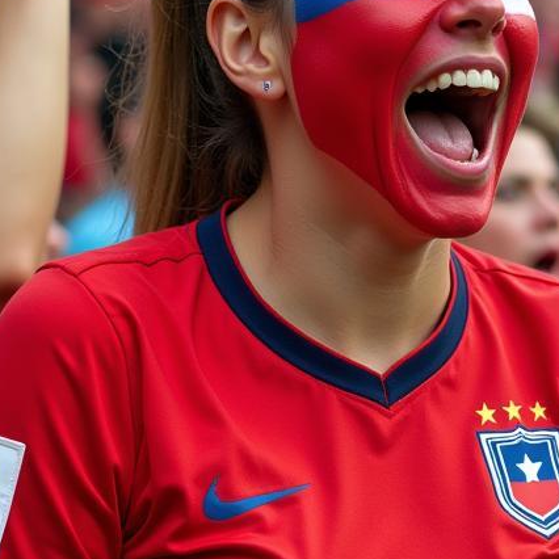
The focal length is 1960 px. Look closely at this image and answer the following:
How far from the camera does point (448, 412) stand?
1.97m

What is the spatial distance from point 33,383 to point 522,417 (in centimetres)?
51

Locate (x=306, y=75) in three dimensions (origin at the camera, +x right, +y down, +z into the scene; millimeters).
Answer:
(27, -207, 1981)

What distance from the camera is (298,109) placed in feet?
6.55

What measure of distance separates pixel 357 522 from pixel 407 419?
5.4 inches

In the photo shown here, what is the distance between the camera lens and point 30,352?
6.07ft

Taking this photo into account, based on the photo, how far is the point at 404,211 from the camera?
76.6 inches

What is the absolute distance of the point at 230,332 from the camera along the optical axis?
195 cm

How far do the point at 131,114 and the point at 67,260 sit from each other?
138cm

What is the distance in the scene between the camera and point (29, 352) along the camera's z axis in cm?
185

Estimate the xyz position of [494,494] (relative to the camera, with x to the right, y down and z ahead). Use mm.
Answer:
(211, 211, 1929)

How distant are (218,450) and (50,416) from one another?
0.16 metres

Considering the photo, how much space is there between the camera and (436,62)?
1.95m

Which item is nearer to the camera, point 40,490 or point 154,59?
point 40,490

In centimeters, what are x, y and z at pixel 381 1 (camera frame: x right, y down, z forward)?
(10, -28, 195)

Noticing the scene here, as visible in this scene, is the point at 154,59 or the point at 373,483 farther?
the point at 154,59

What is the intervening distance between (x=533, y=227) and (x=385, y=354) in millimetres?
1824

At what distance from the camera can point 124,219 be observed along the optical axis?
2.40 m

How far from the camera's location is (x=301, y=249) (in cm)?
202

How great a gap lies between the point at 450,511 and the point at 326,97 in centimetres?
43

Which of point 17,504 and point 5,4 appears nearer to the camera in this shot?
point 17,504
